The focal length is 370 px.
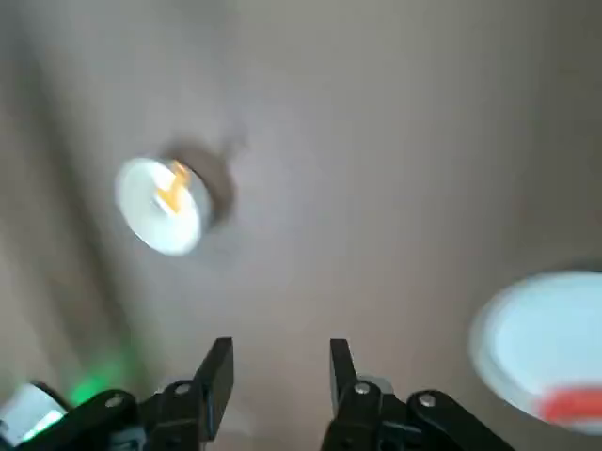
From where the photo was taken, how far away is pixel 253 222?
45.0cm

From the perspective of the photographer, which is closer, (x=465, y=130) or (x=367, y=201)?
(x=465, y=130)

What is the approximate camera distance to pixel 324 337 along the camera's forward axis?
479mm

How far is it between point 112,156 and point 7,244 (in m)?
0.379

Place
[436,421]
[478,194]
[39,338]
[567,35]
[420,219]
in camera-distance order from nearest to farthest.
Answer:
[436,421]
[567,35]
[478,194]
[420,219]
[39,338]

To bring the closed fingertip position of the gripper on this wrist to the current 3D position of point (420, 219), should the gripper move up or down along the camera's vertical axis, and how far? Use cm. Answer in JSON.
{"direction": "up", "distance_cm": 6.2}

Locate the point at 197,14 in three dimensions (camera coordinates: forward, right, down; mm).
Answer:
(375, -109, -221)

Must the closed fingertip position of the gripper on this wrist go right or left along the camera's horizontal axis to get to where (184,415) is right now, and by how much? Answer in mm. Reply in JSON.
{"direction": "left", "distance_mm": 21}

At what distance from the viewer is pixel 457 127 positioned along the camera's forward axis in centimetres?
32.5

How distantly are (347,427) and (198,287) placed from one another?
18.94 inches

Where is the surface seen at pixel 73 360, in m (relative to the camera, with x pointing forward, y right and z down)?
(0.766, -0.484, 0.283)

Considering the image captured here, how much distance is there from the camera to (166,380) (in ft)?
2.163

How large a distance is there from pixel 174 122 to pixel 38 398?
840mm

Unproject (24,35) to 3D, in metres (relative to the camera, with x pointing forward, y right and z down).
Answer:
(0.473, -0.362, -0.251)

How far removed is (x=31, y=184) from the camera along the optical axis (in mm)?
590

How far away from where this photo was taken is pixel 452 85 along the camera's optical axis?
31.4 centimetres

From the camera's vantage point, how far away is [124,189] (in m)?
0.455

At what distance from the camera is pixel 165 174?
42.8cm

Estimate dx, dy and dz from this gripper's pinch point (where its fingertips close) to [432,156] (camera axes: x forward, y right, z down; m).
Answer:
(0.187, 0.131, -0.121)

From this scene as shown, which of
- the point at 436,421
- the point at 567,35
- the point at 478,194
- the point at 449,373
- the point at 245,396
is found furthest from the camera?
the point at 245,396

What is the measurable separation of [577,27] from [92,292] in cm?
73.5

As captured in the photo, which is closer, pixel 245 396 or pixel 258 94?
pixel 258 94

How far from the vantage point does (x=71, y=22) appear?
1.435ft

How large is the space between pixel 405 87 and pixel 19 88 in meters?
0.536

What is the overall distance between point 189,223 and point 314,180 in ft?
0.561

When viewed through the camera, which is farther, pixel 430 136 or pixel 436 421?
pixel 430 136

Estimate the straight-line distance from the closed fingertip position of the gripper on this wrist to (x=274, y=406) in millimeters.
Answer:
478
